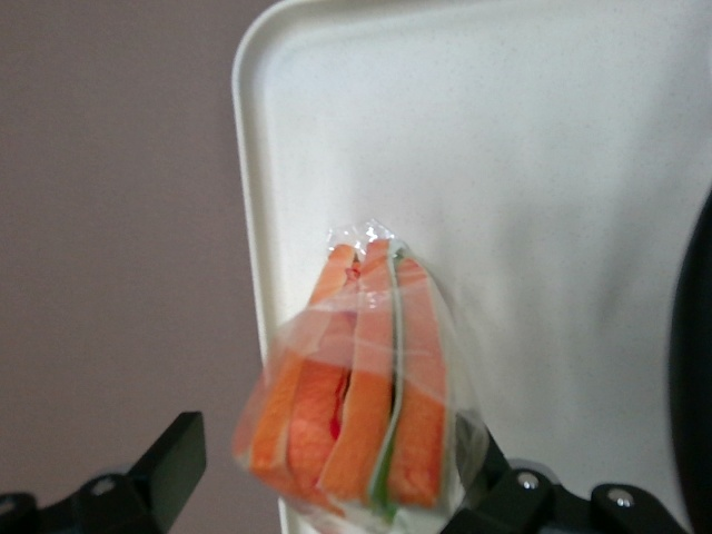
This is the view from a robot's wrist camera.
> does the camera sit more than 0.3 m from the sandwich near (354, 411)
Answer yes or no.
No
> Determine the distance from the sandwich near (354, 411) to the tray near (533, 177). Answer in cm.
12.3 cm
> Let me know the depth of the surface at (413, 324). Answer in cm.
14.4 cm
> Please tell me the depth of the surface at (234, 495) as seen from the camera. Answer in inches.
8.8 in
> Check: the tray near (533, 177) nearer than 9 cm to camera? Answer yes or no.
No
